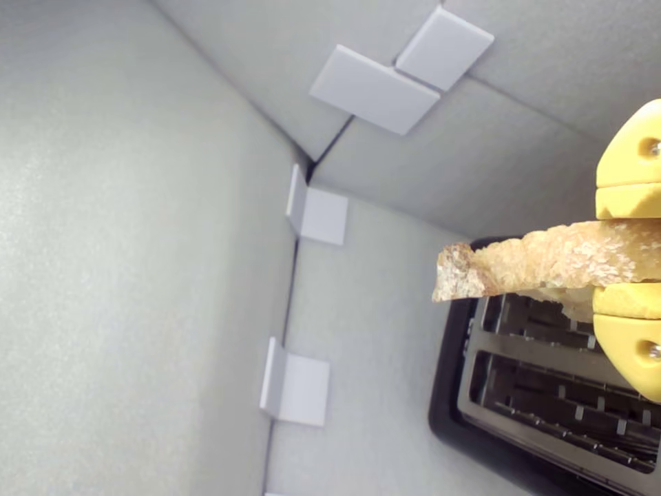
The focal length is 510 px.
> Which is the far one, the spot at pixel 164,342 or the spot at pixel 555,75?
the spot at pixel 555,75
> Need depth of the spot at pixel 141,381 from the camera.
roughly 39.0 centimeters
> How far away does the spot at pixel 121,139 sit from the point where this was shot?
roughly 44.0 centimeters
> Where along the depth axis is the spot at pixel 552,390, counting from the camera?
roughly 58.1 centimeters
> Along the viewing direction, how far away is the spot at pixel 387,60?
roughly 54.6 centimeters
